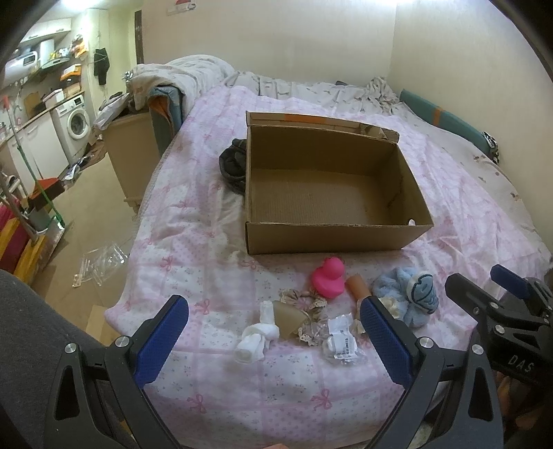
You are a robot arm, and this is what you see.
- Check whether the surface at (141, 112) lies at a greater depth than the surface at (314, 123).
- yes
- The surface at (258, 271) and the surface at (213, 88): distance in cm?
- about 81.7cm
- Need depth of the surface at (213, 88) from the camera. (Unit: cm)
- about 71.0cm
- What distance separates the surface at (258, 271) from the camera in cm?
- about 28.5cm
